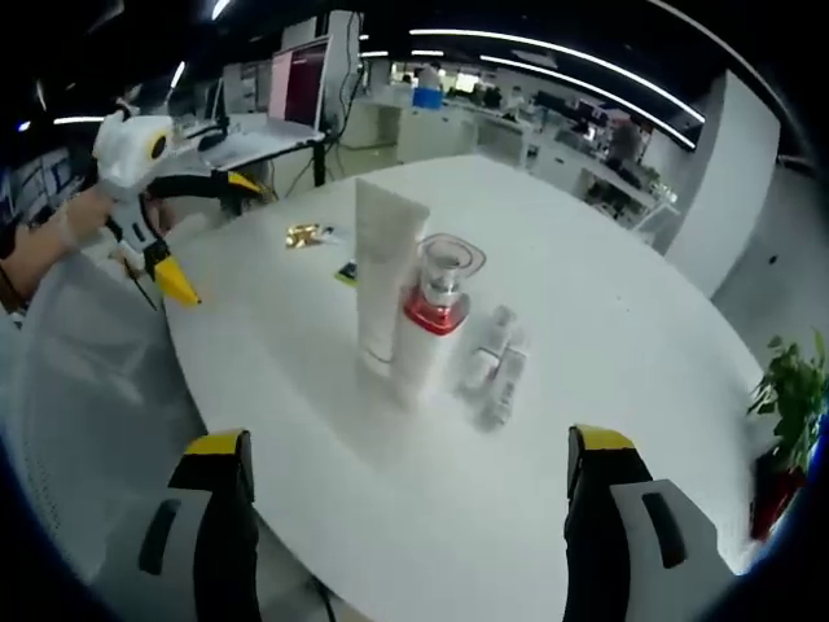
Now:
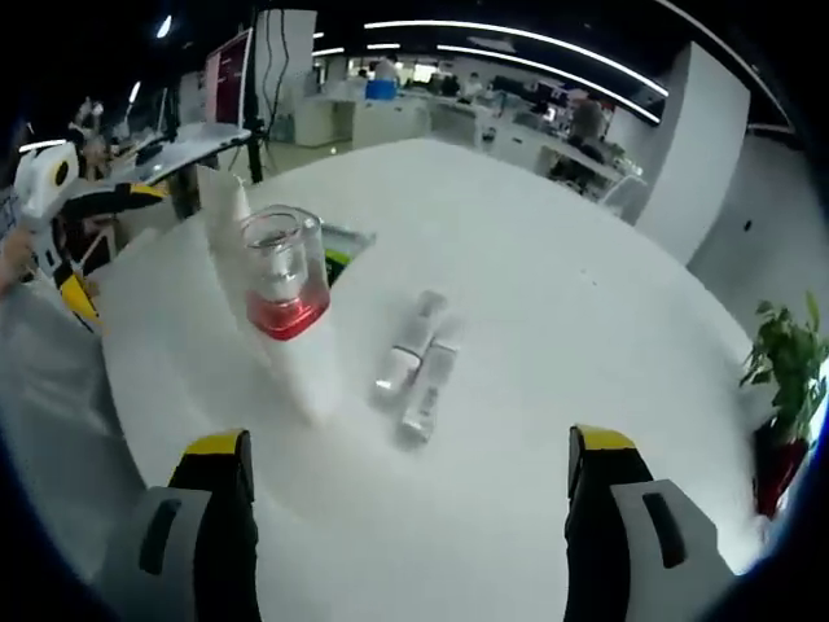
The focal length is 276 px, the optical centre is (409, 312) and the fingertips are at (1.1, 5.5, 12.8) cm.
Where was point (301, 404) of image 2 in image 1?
[405, 386]
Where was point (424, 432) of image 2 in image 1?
[503, 416]
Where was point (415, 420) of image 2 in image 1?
[497, 407]
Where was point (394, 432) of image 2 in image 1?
[476, 415]
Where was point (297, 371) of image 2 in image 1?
[430, 359]
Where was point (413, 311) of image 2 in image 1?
[491, 321]
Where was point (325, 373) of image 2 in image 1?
[442, 363]
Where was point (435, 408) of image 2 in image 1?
[512, 399]
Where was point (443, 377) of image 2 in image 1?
[517, 376]
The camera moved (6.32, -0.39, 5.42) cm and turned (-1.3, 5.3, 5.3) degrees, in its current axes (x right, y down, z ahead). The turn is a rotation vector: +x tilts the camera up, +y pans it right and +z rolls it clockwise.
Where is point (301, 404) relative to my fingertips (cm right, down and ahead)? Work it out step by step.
Match in image 1: (405, 386)
Lens distortion: too large to triangulate
Depth by eye ≈ 18.1 cm
Right of the camera ≈ -7.9 cm
Down from the camera ≈ 6.7 cm
Offset = (right, down, depth) − fingertips = (-7.9, 6.7, 18.1) − (1.1, 5.5, 12.8) = (-9.0, 1.2, 5.3) cm
Between the fingers? no
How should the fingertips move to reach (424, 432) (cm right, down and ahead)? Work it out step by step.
Match in image 1: (503, 416)
Lens distortion: too large to triangulate
Depth by eye ≈ 19.1 cm
Right of the camera ≈ 1.1 cm
Down from the camera ≈ 8.9 cm
Offset = (right, down, depth) − fingertips = (1.1, 8.9, 19.1) − (1.1, 5.5, 12.8) = (0.0, 3.4, 6.3) cm
Between the fingers? no
